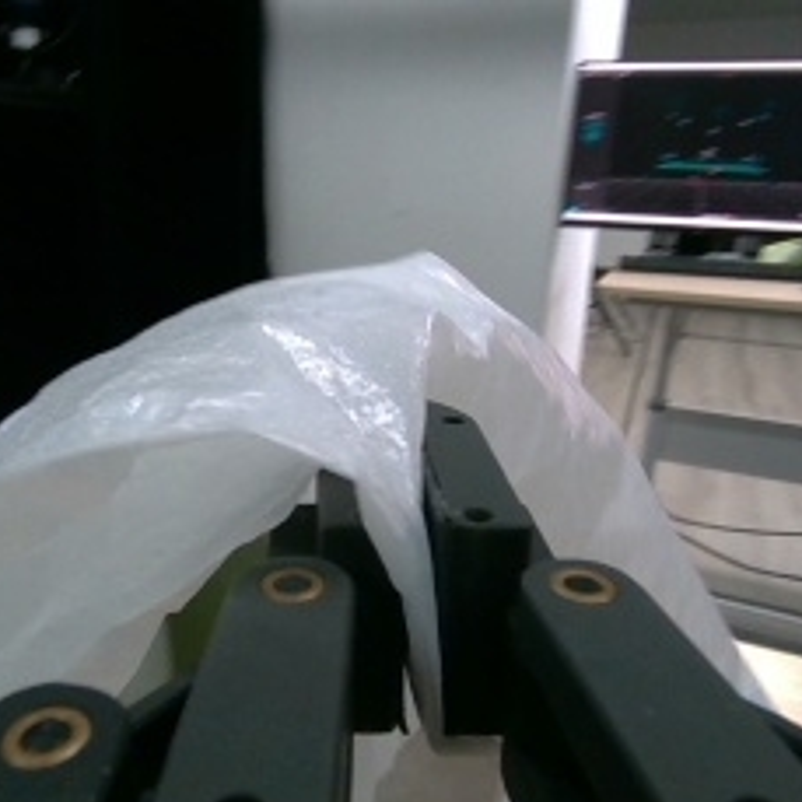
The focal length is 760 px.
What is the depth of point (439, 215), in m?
1.83
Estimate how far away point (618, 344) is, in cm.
401.2
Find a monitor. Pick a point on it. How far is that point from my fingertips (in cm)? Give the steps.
Where the fingertips would meet: pixel (384, 463), depth ≈ 11.2 cm
Monitor: pixel (716, 145), depth ≈ 163.8 cm
Ahead = object depth - fingertip depth = 163.8 - 11.2 = 152.6 cm
Right of the fingertips ≈ 84.0 cm
Down from the fingertips ≈ -59.9 cm
Distance = √(ahead² + right² + down²) = √(152.6² + 84.0² + (-59.9)²) = 184.2 cm
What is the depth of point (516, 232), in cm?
177.9
